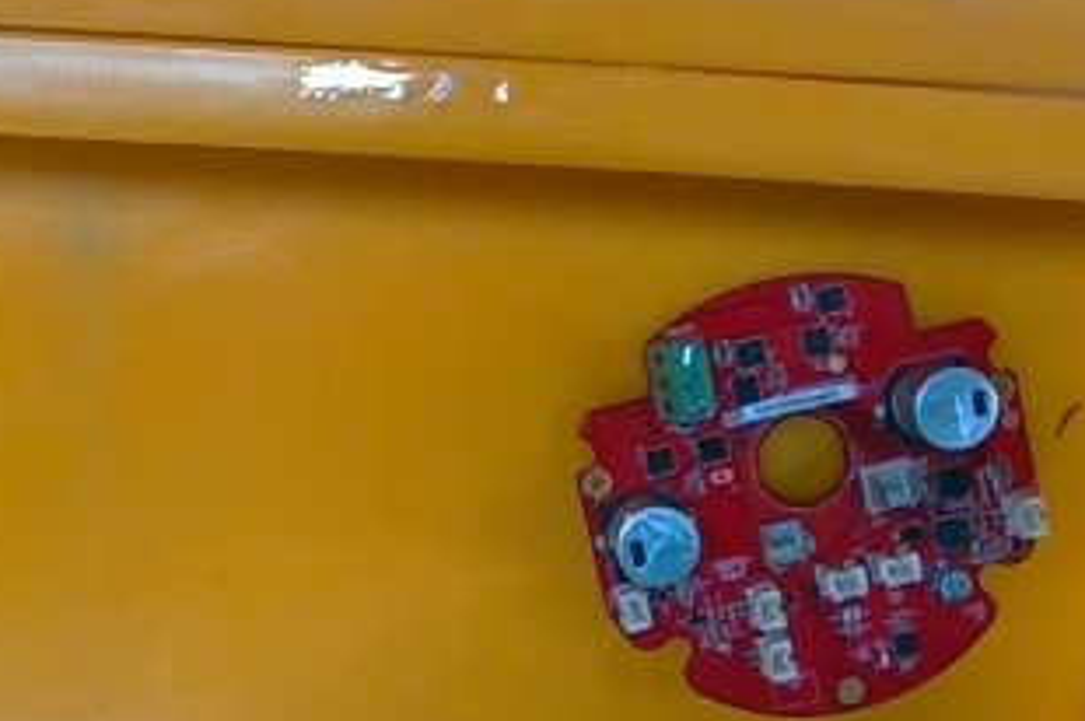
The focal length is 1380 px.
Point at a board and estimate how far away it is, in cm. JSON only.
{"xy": [806, 491], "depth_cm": 28.4}
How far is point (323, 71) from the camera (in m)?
0.205
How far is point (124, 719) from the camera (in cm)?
30.6
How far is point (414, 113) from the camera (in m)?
0.207
